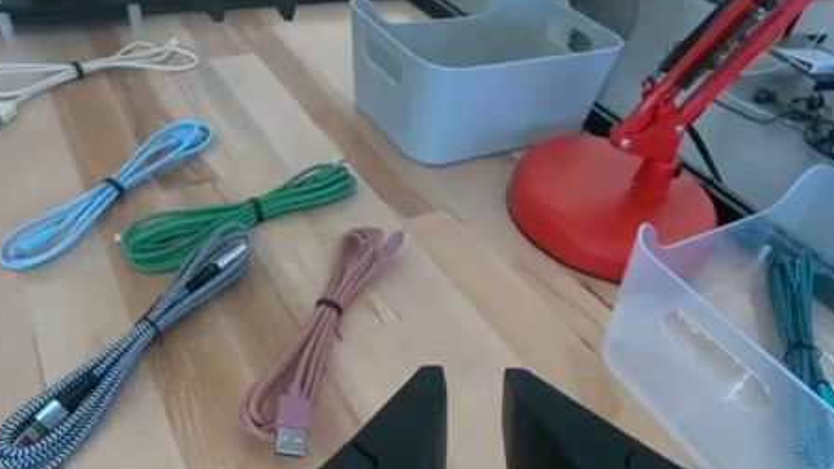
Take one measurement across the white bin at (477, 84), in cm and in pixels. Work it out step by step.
True size ≈ 20.2 cm
Edge pixels: (354, 83), (611, 68)
Size in pixels = √((611 - 354)² + (83 - 68)²) = 257 px
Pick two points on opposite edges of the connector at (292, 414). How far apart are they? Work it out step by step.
True size ≈ 3.1 cm
Edge pixels: (289, 454), (295, 387)
Size in pixels = √((295 - 289)² + (454 - 387)²) = 67 px
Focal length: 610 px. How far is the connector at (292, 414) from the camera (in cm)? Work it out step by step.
Distance = focal length × true size / size in pixels = 610 × 3.1 / 67 = 28.2 cm
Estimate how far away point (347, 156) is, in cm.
45.7
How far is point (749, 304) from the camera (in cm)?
38.9
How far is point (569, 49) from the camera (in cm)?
53.4
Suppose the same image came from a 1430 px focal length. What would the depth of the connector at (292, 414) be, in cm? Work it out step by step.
Distance = focal length × true size / size in pixels = 1430 × 3.1 / 67 = 66.2 cm
